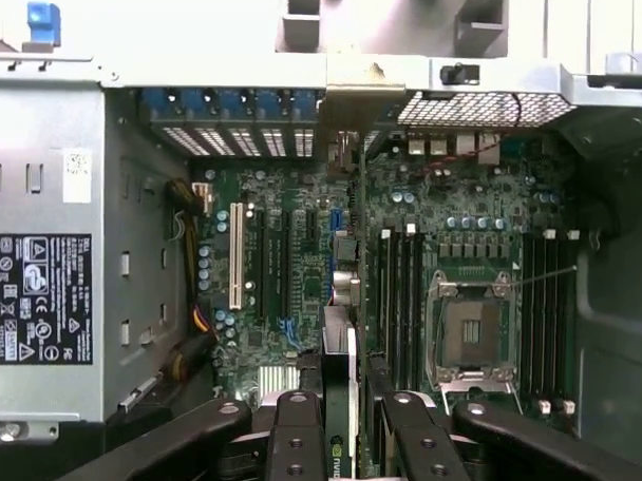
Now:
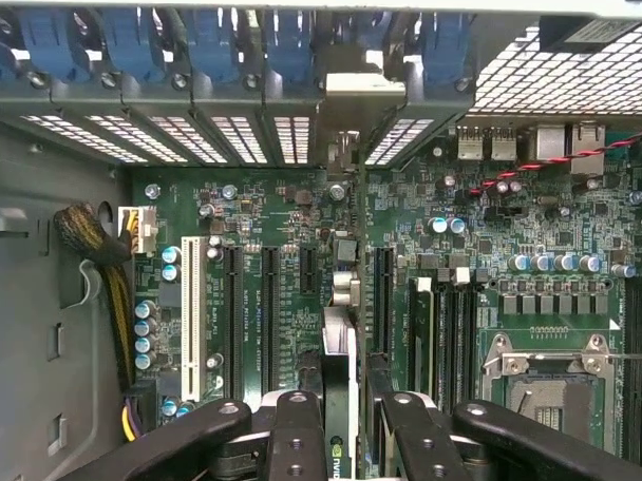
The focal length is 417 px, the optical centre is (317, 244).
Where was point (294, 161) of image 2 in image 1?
[303, 155]
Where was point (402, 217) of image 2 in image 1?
[374, 193]
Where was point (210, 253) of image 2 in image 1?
[248, 214]
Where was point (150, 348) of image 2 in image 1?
[208, 277]
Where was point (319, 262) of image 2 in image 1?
[318, 221]
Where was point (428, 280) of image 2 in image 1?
[388, 231]
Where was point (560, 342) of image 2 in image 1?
[478, 276]
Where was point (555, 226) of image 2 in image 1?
[476, 199]
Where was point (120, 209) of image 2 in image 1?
[193, 184]
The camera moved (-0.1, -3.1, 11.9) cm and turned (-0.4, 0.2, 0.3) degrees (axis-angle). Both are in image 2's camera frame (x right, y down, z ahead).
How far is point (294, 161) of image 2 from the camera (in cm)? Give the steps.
Same point in image 1: (303, 155)
Lens distortion: small
Without the rotation = (303, 155) rotated by (0.4, -0.2, -0.3) degrees = (301, 152)
Parallax in y = 152 - 161 = -9 px, too small to triangulate
Estimated depth ≈ 21.0 cm
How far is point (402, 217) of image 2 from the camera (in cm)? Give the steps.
Same point in image 1: (374, 193)
Lens distortion: small
Without the rotation = (374, 193) rotated by (0.4, -0.2, -0.3) degrees = (372, 190)
Parallax in x = 372 - 402 = -30 px
Pixels from centre = 372 - 317 = 55 px
Depth = (focal length · move right - pixels from centre · move ahead) / parallax = (417 · (-0.1) - 55 · 11.9) / (-30) = (-41.7 - 654.5) / (-30) = -696.2 / (-30) = 23.2 cm
